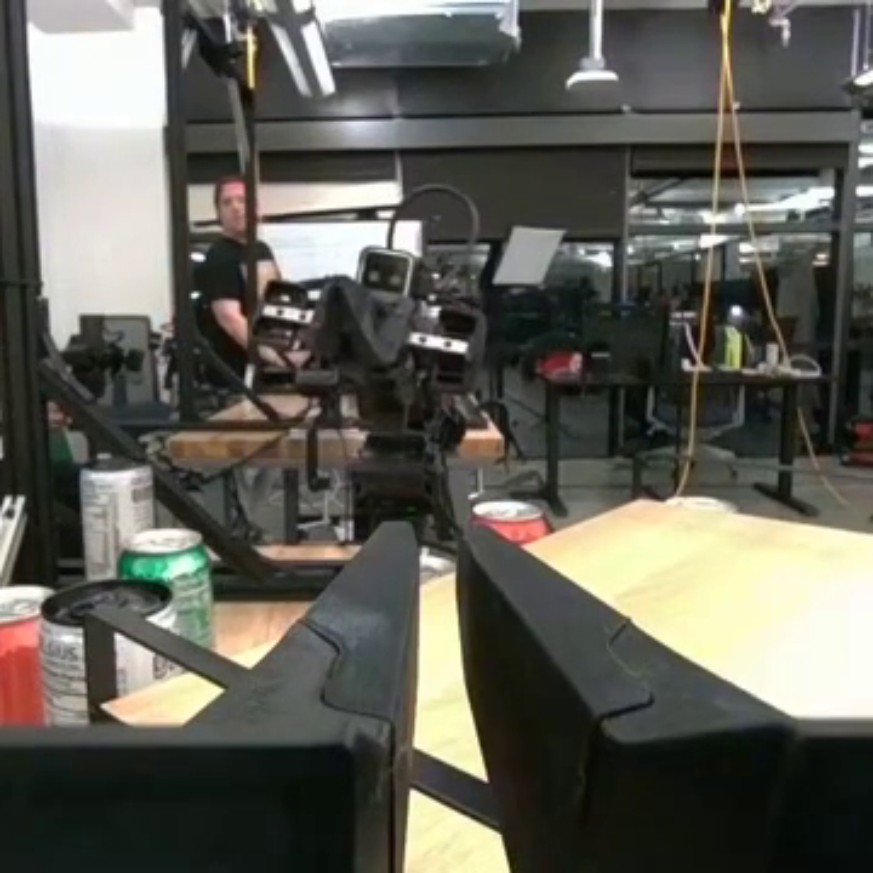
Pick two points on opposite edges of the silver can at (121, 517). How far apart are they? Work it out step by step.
Physical span ≈ 5.5 cm
Opposite edges: (83, 517), (153, 517)
Span in pixels = 153 − 83 = 70 px
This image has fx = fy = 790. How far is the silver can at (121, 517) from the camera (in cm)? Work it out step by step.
Depth = focal length × physical span / span in pixels = 790 × 5.5 / 70 = 62.1 cm
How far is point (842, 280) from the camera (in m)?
4.18
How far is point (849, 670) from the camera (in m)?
0.26
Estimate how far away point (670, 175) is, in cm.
415.1
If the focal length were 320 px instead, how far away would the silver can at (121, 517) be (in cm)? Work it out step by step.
Depth = focal length × physical span / span in pixels = 320 × 5.5 / 70 = 25.1 cm
